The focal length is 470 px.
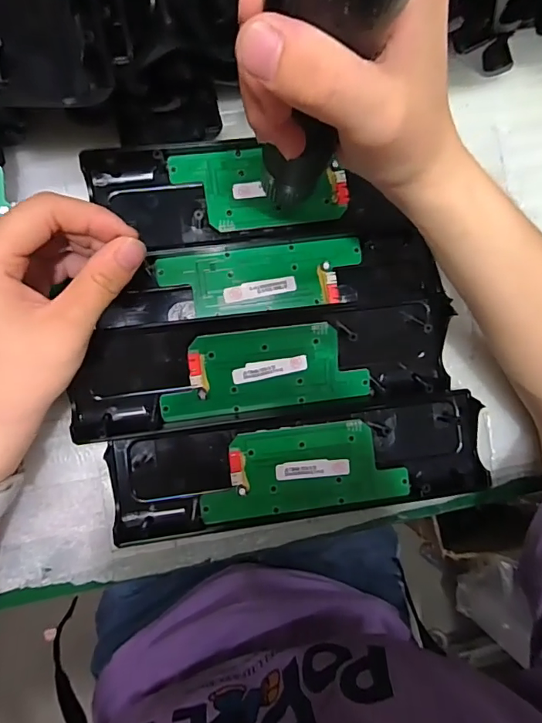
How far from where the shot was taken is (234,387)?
0.997 ft

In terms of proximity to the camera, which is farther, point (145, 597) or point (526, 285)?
point (145, 597)

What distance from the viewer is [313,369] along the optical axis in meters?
0.309

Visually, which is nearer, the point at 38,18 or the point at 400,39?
the point at 400,39

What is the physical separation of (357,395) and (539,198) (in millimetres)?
207

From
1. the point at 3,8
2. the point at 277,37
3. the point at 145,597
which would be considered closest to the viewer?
the point at 277,37

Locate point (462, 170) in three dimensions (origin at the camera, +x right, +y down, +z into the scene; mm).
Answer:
(83, -83, 204)

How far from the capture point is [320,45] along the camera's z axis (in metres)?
0.137

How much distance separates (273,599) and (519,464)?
236 millimetres

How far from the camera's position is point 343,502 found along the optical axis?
31.0cm

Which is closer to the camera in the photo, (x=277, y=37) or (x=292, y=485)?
(x=277, y=37)

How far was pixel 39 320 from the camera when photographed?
0.687 feet

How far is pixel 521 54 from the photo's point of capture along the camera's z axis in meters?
0.348

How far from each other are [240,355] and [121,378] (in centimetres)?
7.6

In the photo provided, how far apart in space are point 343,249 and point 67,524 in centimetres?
25.6

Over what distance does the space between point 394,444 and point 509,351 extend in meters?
0.102

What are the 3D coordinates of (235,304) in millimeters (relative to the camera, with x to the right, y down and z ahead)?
(-24, -38, 314)

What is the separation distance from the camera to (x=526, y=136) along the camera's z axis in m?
0.352

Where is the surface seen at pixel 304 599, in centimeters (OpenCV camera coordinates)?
(3.0, 21.2, 41.8)

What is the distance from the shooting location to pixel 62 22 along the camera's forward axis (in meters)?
0.237

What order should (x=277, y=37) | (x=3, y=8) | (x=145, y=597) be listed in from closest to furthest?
1. (x=277, y=37)
2. (x=3, y=8)
3. (x=145, y=597)

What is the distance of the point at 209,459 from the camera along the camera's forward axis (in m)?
0.311

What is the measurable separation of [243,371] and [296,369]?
0.115ft
